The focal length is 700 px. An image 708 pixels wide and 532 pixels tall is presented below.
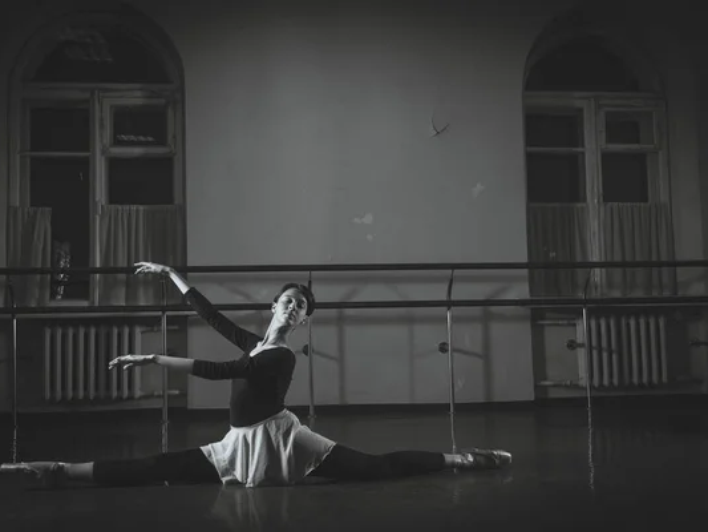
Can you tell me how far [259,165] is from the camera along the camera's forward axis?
4.83 metres

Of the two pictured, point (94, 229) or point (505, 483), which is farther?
point (94, 229)

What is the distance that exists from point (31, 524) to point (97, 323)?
299 centimetres

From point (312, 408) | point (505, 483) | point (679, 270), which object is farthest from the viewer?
point (679, 270)

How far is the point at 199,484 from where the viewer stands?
2.38m

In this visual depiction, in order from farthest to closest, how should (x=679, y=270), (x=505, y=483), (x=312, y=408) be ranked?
(x=679, y=270) → (x=312, y=408) → (x=505, y=483)

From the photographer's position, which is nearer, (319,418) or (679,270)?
(319,418)

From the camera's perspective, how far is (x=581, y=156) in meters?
5.43

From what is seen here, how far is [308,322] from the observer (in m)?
4.38

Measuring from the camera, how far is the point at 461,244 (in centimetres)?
490

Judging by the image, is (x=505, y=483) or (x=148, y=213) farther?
(x=148, y=213)

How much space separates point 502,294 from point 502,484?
2.65 meters

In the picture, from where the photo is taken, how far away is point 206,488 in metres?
2.32

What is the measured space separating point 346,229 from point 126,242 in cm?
154

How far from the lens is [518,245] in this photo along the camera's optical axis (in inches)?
194

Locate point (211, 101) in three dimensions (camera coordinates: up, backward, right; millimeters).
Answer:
(1134, -4842, -982)

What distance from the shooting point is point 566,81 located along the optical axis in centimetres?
547

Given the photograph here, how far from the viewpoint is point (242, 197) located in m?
4.81

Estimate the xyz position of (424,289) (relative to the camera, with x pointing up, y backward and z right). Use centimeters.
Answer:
(-16, -483, 48)

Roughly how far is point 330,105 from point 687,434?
3.02 m

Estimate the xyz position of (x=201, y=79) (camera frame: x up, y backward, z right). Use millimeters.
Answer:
(1290, -4841, -1056)

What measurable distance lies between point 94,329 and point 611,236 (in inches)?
148

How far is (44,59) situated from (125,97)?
651mm
